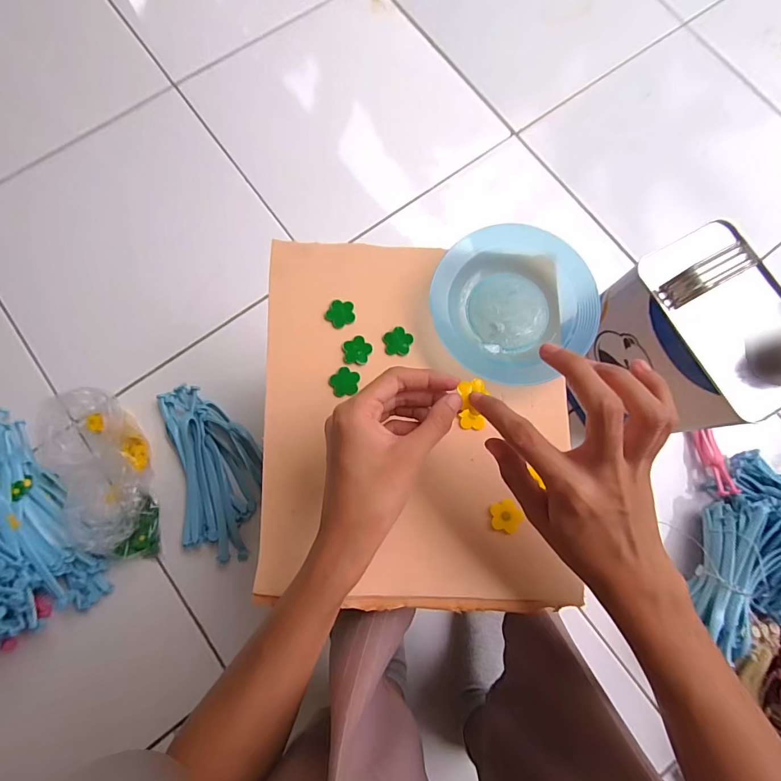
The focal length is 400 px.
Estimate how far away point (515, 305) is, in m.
0.314
